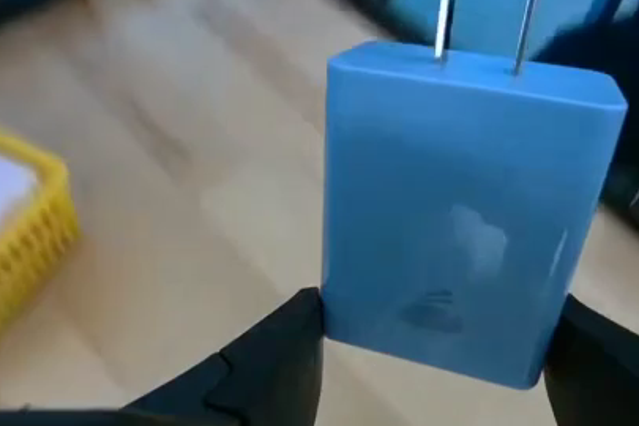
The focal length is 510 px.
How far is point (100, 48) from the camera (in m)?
0.363
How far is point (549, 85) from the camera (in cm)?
7.8
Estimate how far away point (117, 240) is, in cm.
29.9
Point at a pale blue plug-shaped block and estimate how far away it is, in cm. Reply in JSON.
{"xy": [469, 147], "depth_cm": 7.9}
